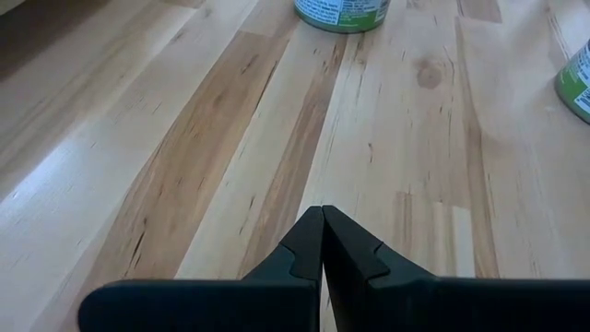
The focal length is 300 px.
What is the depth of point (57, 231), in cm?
13.9
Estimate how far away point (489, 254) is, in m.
0.144
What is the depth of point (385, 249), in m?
0.071
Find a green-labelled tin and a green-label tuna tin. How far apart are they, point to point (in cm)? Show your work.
Green-labelled tin: pixel (572, 79), depth ≈ 20.2 cm
Green-label tuna tin: pixel (348, 17), depth ≈ 23.2 cm
Difference across the image ≈ 15.9 cm
Depth difference = 23.2 − 20.2 = 3.0 cm
Total distance = √(difference across the image² + depth difference²) = √(15.9² + 3.0²) = 16.2 cm
